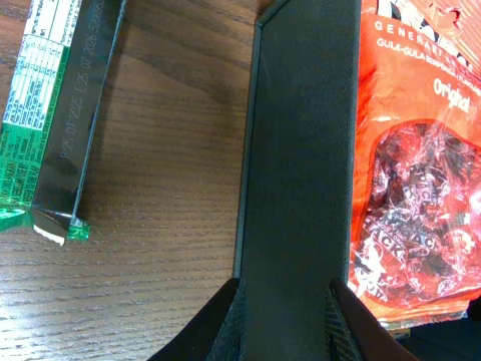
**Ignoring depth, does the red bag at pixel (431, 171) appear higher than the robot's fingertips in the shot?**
Yes.

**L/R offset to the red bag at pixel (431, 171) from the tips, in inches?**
2.5 inches right, approximately.

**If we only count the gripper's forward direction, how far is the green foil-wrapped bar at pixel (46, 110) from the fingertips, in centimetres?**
Close to 4.4 centimetres.

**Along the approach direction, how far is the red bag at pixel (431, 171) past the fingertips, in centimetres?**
5.3 centimetres along the approach axis.

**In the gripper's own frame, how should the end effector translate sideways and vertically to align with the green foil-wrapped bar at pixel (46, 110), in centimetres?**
The alignment correction needed for the green foil-wrapped bar at pixel (46, 110) in the tool frame is 8.4 centimetres left and 4.4 centimetres up.

